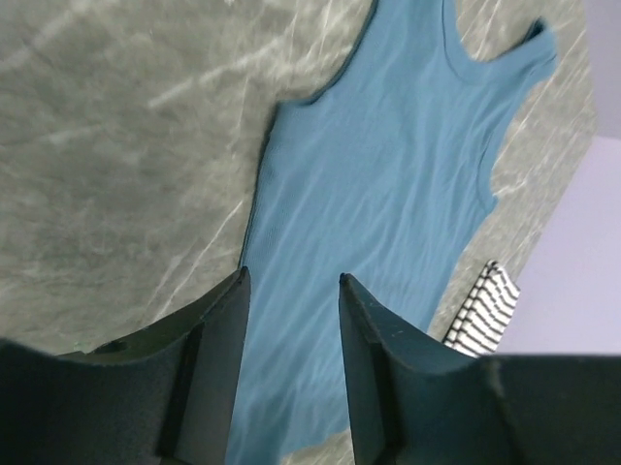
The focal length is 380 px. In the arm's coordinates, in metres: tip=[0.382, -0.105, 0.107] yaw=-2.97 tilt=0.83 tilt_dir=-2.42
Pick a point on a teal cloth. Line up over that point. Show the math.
Teal cloth: at (374, 193)
Where the gripper would land: (183, 208)
Error right in the image ≈ 0.166 m
Error up in the image ≈ -0.033 m (measured parallel to the ground, though from here the point appears above the landing spot)
Image right, in the arm's axes = (cos(yaw), sin(yaw)) = (cos(-2.97), sin(-2.97)) = (-0.985, -0.171)
Image up, in the arm's axes = (-sin(yaw), cos(yaw)) = (0.171, -0.985)
Move = error right × image right + error up × image up = 0.166 × (-0.985, -0.171) + (-0.033) × (0.171, -0.985) = (-0.169, 0.004) m
Target = tip + move = (0.382, -0.105) + (-0.169, 0.004) = (0.213, -0.101) m
Distance to move = √((-0.169)² + 0.004²) = 0.169 m
Lined up to begin with (within 0.02 m)? 0.169 ≥ 0.02, so no
